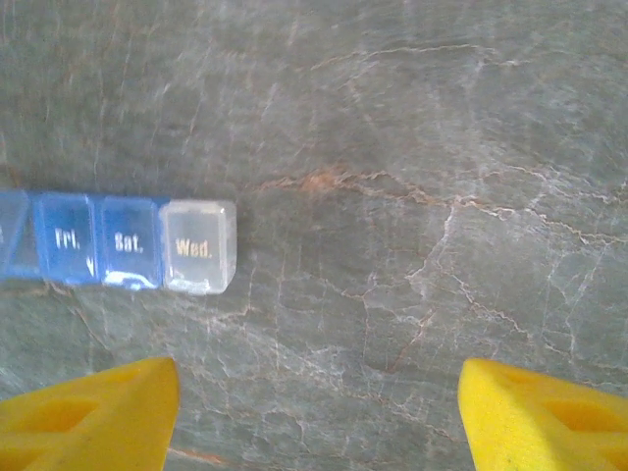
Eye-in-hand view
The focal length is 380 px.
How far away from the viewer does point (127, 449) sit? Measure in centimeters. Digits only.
7.0
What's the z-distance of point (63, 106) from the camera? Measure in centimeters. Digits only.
17.7
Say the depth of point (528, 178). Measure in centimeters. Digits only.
16.7
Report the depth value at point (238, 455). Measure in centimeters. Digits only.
21.3
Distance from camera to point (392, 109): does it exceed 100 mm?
Yep.
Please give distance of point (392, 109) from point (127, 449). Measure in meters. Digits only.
0.150
